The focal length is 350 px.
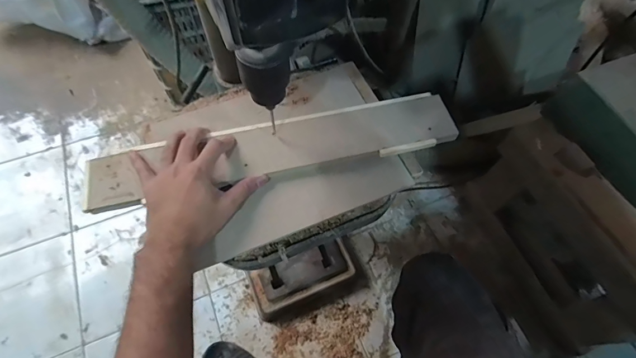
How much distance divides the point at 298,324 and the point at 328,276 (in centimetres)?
13.7

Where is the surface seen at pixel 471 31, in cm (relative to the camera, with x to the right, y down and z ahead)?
(43.2, -41.7, 97.3)

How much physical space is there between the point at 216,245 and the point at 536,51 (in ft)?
3.541

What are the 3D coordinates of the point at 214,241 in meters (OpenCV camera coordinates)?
(-0.115, 0.069, 0.385)

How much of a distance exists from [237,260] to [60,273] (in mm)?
748

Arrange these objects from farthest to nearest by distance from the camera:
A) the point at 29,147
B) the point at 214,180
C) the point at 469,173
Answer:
the point at 29,147 > the point at 469,173 > the point at 214,180

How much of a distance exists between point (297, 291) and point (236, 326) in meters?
0.171

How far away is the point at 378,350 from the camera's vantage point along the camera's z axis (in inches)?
31.92

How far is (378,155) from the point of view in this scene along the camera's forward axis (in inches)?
16.89

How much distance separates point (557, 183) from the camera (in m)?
0.654

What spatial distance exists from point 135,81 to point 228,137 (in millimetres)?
932

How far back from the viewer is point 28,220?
95.2 cm

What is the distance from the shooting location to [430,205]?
0.984 meters

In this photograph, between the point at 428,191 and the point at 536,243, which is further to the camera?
the point at 428,191

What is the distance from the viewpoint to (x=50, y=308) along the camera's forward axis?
835 mm

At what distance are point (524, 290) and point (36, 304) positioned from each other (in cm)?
121.8

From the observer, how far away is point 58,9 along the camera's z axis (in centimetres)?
112.7

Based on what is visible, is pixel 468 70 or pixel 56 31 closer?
pixel 468 70

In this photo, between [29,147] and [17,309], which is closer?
[17,309]

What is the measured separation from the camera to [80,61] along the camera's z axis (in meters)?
1.222

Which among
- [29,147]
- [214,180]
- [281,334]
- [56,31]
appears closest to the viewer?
[214,180]

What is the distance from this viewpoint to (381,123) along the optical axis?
444 millimetres

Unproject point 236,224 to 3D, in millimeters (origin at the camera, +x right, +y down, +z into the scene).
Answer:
(-95, 52, 400)
